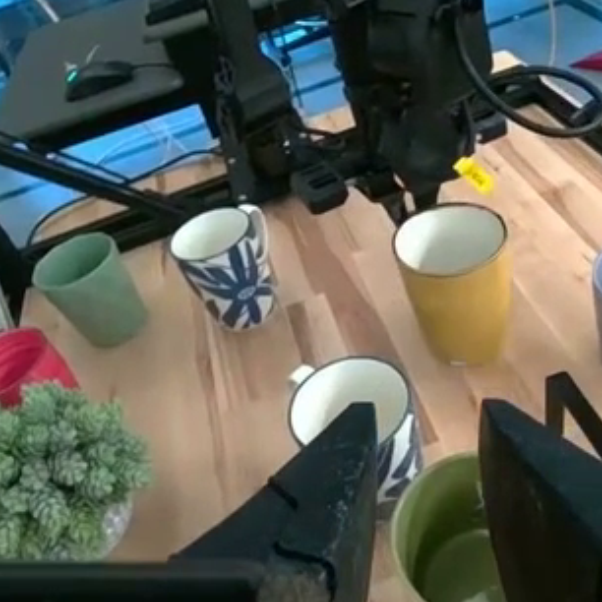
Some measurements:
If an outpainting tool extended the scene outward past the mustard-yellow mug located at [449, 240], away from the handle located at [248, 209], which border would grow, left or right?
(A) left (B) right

B

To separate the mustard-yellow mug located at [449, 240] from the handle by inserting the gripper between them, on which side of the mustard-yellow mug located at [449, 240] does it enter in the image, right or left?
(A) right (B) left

B

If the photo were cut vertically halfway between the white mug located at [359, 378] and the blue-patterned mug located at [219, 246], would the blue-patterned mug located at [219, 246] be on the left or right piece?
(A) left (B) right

A

